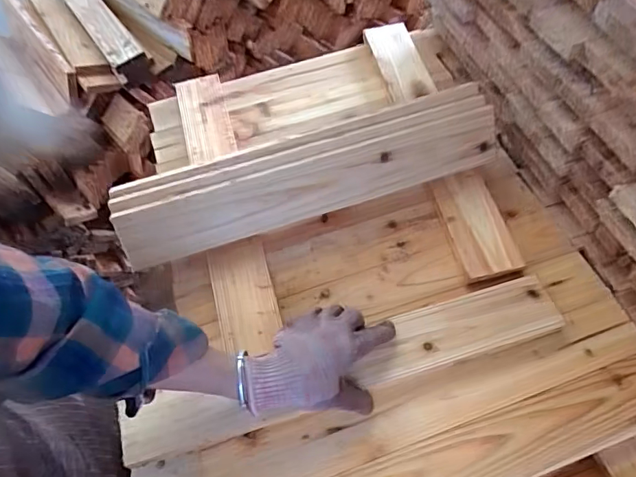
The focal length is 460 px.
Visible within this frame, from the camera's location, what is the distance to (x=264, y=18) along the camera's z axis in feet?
3.63

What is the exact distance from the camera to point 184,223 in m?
0.56

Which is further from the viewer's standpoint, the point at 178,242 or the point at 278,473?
the point at 178,242

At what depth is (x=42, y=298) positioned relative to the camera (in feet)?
1.02

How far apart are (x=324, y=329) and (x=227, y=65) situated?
851mm

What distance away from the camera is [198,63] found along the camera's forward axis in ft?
3.68

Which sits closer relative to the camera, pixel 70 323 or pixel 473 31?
pixel 70 323

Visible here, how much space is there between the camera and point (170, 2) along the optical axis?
3.236 feet

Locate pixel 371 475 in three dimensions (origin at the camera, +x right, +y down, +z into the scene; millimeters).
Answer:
(54, 237, 436)

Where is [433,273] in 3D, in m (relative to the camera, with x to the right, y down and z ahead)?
(0.144, 0.045, 0.570)

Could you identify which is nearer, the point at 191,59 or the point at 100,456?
the point at 100,456

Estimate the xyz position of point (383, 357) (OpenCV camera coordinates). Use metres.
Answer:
(0.071, 0.130, 0.487)

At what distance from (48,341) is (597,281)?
57.5 centimetres

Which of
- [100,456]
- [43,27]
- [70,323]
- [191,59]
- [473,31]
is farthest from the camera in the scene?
[43,27]

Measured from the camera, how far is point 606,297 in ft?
1.75

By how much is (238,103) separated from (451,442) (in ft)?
1.94

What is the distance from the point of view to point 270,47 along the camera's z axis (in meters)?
1.17

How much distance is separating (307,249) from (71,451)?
351 mm

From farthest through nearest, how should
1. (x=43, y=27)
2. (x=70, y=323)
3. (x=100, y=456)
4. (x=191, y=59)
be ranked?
1. (x=43, y=27)
2. (x=191, y=59)
3. (x=100, y=456)
4. (x=70, y=323)

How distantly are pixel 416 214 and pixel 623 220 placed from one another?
23.4 cm

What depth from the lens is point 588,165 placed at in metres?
0.55

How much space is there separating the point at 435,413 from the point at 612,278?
28.0cm

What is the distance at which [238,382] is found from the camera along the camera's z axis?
0.43 m
